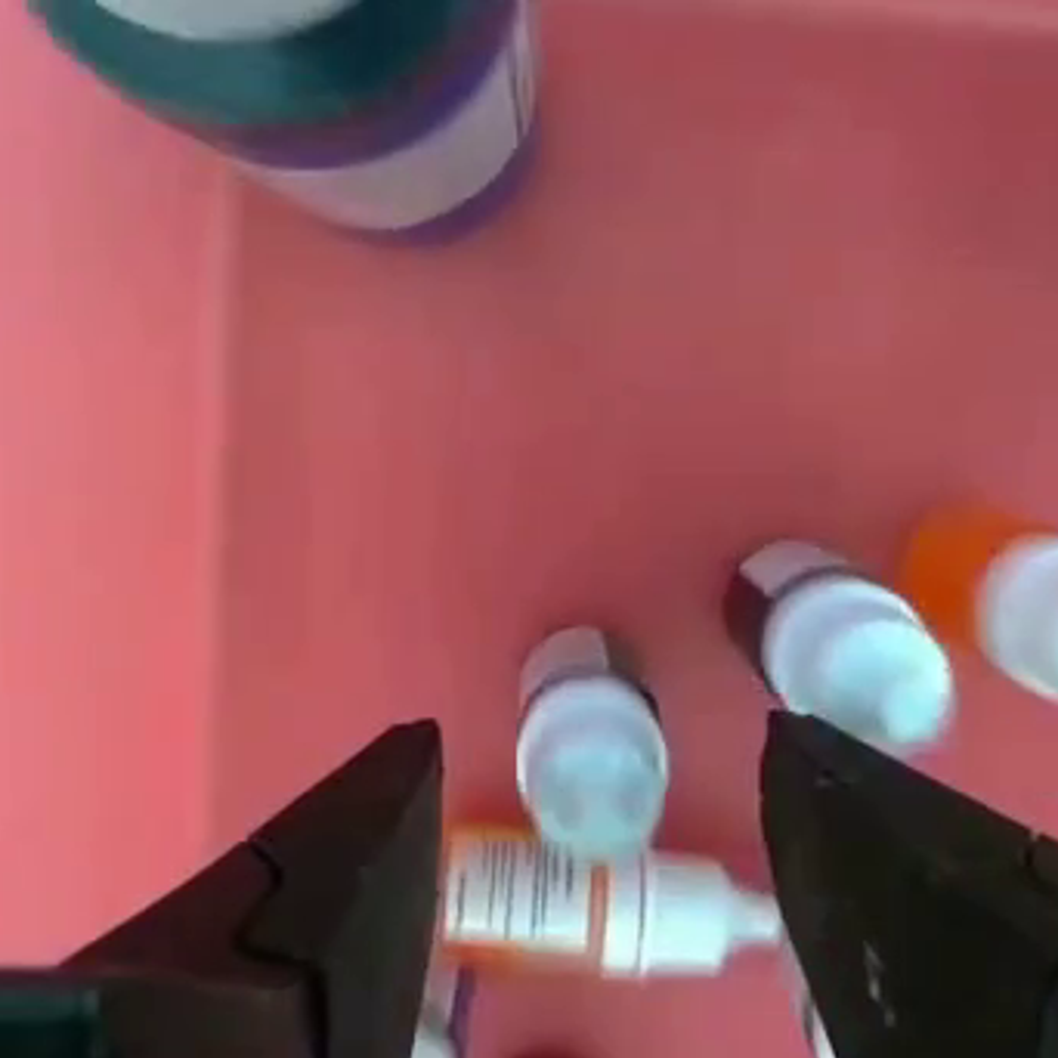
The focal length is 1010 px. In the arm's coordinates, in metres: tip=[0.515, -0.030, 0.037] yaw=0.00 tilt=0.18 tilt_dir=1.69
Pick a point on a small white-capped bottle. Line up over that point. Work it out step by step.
Small white-capped bottle: at (592, 744)
Going straight down, the gripper lands at: (587, 716)
Gap right in the image: about 0.000 m
Gap up in the image: about -0.003 m
Image right, in the arm's axes = (cos(yaw), sin(yaw)) = (cos(0.00), sin(0.00)) = (1.000, 0.000)
Image up, in the arm's axes = (-sin(yaw), cos(yaw)) = (0.000, 1.000)
Move = gap right * image right + gap up * image up = 0.000 * (1.000, 0.000) + (-0.003) * (0.000, 1.000) = (0.000, -0.003) m
Goal = tip + move = (0.515, -0.030) + (0.000, -0.003) = (0.515, -0.033) m
Distance to move = sqrt(0.000^2 + (-0.003)^2) = 0.003 m
Lined up before moving (within 0.02 m)? 0.003 < 0.02, so yes
